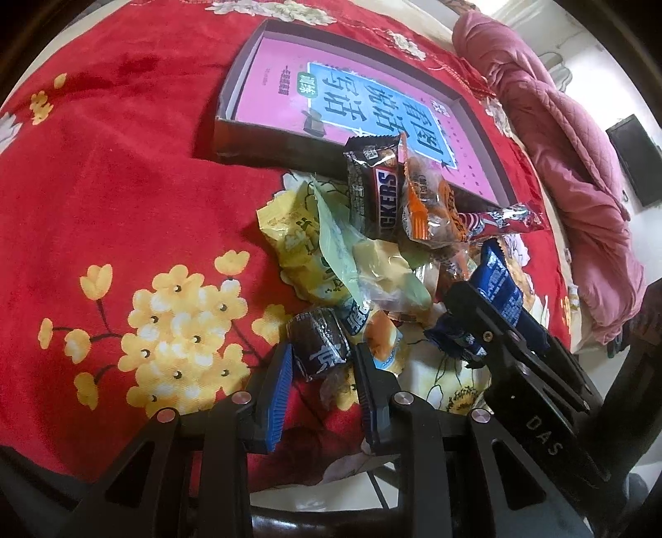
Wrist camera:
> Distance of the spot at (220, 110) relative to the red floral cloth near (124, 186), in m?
About 0.067 m.
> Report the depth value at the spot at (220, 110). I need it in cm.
About 10.8 cm.
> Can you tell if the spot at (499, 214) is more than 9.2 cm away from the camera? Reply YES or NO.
YES.
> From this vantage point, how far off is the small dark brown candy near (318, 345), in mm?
About 113 mm.
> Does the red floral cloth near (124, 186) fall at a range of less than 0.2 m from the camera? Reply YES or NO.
YES.
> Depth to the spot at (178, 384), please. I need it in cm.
About 9.0 cm.
